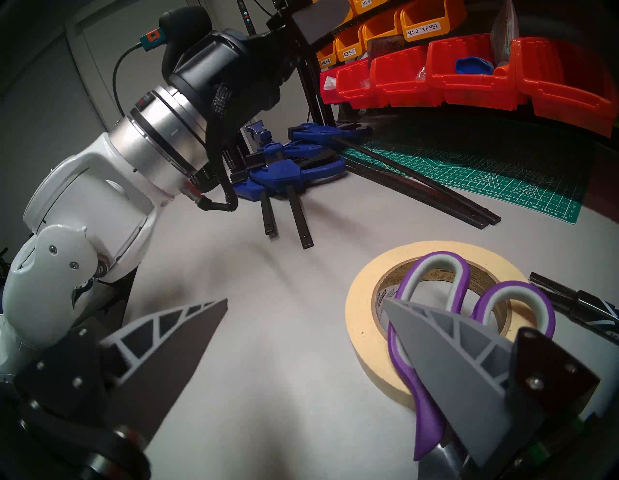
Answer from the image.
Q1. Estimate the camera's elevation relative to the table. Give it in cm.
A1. 15.3 cm

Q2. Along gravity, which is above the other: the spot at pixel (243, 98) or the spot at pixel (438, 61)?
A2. the spot at pixel (243, 98)

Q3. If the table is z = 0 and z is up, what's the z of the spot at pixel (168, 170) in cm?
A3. 13.2 cm

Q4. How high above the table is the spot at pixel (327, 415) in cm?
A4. 0.0 cm

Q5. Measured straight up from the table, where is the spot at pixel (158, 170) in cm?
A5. 13.5 cm

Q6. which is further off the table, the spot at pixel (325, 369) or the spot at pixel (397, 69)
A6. the spot at pixel (397, 69)

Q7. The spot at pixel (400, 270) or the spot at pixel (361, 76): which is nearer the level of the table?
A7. the spot at pixel (400, 270)

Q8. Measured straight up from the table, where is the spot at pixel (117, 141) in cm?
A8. 16.8 cm

